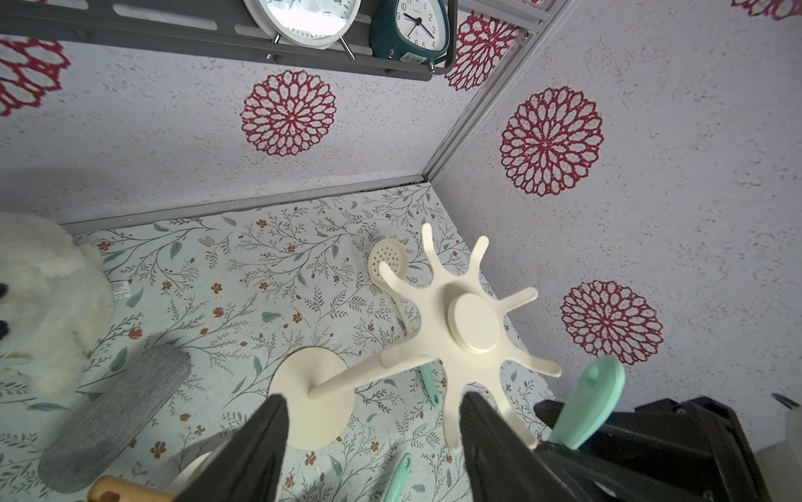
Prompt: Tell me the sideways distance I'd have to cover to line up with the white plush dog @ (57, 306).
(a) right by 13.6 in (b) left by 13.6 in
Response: (b)

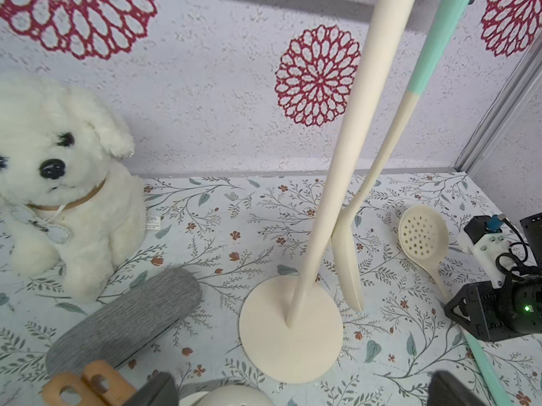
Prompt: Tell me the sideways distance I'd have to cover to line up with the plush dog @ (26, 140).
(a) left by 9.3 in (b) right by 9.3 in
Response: (a)

